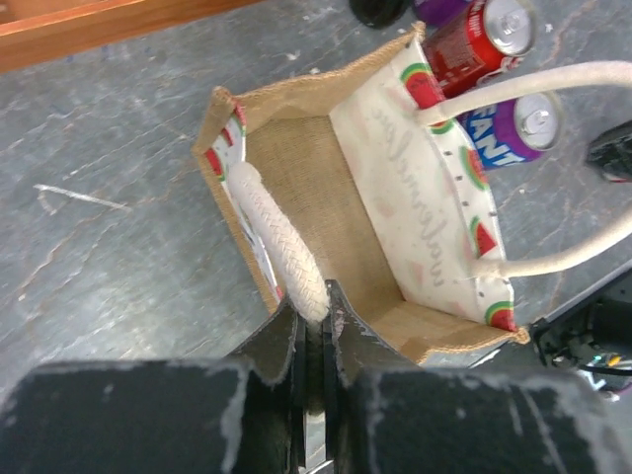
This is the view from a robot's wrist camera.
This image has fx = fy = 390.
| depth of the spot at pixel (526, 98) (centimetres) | 30.7 |
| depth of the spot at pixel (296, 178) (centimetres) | 35.7 |
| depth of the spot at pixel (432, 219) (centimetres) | 29.7 |
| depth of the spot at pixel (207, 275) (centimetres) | 33.6 |
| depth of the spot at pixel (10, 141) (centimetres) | 28.9 |
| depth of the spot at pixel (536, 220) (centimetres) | 45.8 |
